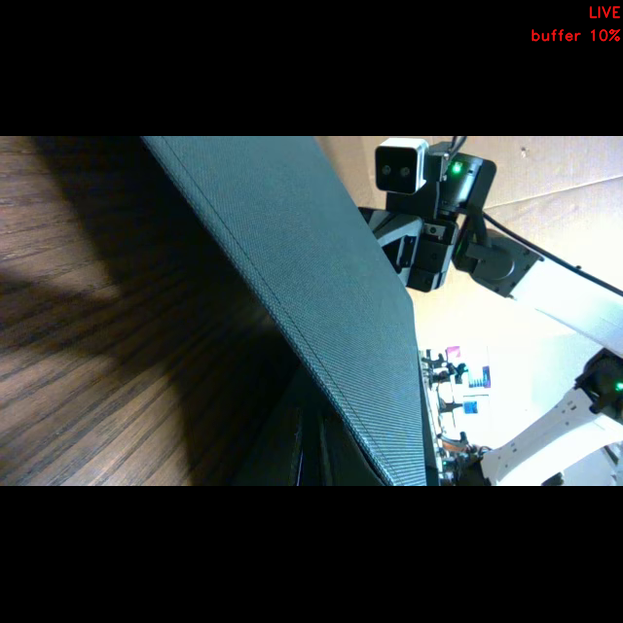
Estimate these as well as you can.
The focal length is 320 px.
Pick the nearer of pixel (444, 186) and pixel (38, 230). pixel (38, 230)
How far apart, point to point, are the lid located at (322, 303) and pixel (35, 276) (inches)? 3.1
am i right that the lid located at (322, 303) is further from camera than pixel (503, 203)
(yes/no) no
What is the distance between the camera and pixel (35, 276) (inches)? 3.3
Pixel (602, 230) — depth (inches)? 31.1
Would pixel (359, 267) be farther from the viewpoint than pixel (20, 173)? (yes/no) yes
